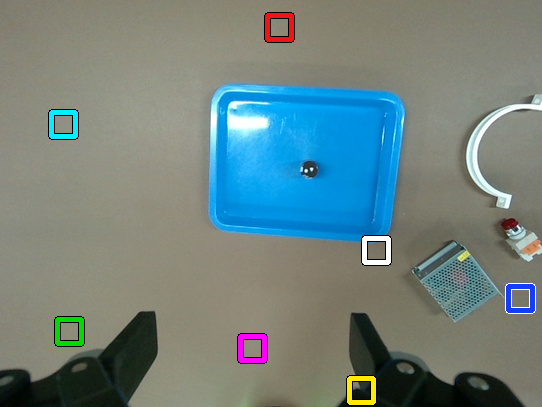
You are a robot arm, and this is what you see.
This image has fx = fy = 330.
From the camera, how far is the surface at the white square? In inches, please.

25 inches

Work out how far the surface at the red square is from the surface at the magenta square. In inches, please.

25 inches

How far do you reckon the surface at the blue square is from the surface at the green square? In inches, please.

37 inches

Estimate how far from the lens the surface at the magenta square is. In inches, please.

27 inches

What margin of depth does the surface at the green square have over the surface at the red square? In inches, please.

6 inches

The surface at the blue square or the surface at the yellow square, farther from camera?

the surface at the blue square

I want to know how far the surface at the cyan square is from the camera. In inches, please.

25 inches

